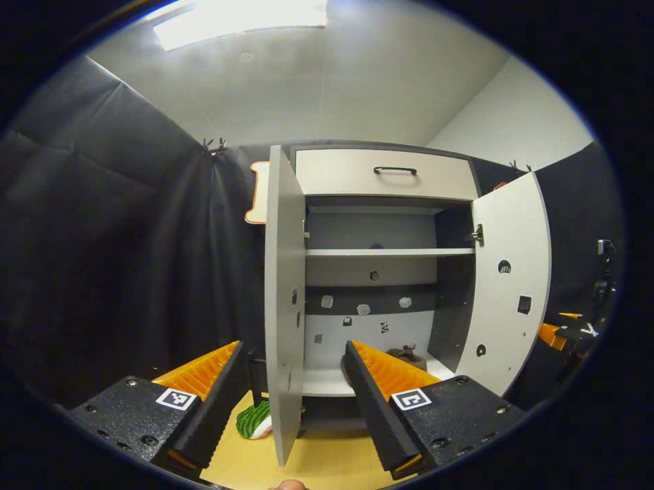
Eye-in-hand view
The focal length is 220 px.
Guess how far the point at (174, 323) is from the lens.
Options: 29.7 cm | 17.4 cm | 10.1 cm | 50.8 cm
50.8 cm
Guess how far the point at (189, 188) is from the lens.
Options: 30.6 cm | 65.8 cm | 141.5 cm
65.8 cm
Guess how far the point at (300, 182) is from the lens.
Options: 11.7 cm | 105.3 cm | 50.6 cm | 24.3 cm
50.6 cm
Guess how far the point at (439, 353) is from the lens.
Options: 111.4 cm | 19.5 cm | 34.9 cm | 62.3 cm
62.3 cm
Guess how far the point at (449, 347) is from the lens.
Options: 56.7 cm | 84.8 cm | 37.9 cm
56.7 cm
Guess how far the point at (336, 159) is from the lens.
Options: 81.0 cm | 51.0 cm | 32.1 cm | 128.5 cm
51.0 cm
